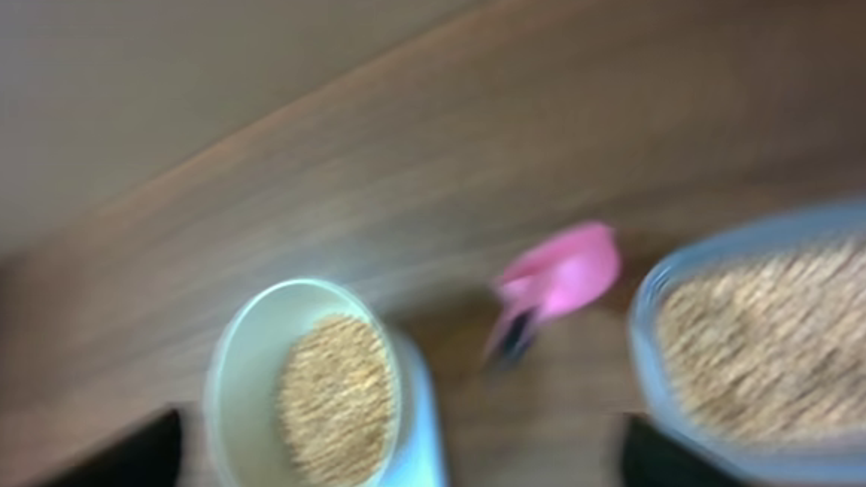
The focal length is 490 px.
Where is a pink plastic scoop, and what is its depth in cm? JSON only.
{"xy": [565, 271], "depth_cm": 32.3}
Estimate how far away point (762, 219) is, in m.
0.305
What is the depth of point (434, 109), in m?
0.450
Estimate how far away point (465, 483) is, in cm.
36.5
